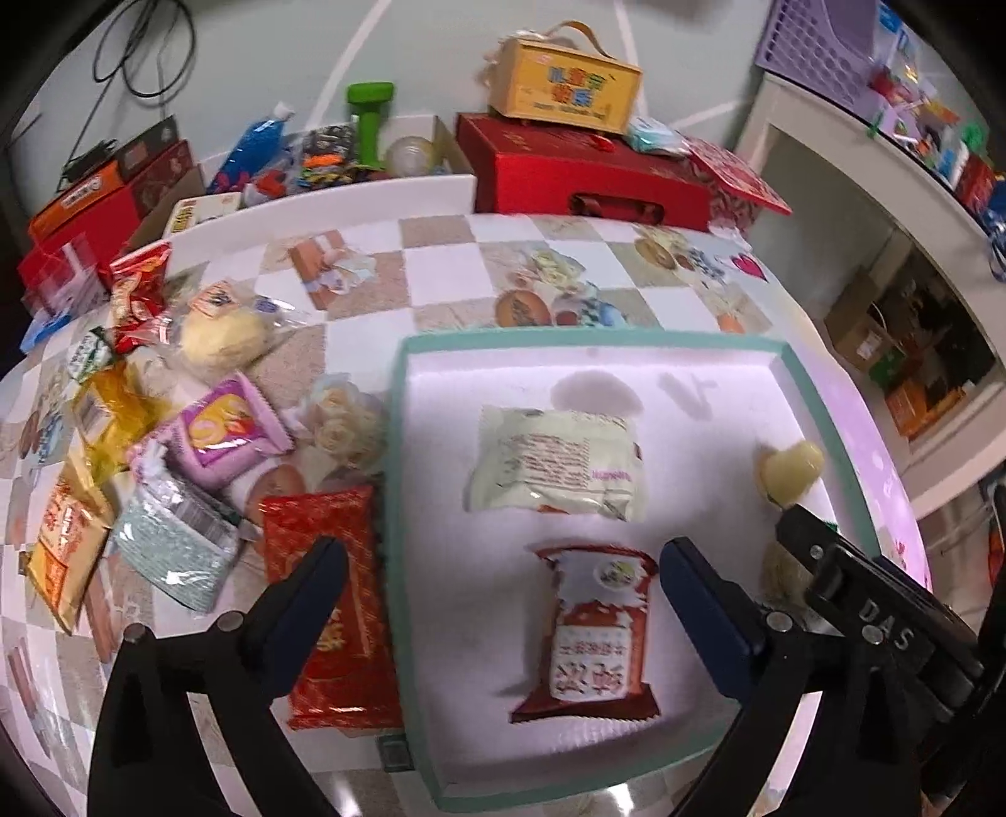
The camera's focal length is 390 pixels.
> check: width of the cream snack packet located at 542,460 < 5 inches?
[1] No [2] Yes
2
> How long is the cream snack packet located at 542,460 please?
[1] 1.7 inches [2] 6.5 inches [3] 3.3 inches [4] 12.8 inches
3
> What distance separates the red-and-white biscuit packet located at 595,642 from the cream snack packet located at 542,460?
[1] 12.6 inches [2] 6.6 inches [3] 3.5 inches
3
